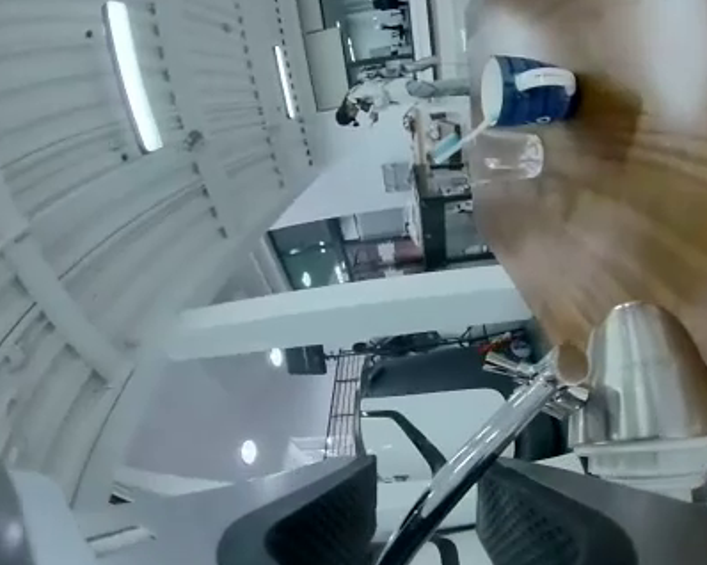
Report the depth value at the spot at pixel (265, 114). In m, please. 3.55 meters
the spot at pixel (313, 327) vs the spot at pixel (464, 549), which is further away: the spot at pixel (313, 327)
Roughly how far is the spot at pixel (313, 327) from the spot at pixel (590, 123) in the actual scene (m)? 1.33 meters
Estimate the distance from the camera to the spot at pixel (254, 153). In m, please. 3.33 meters
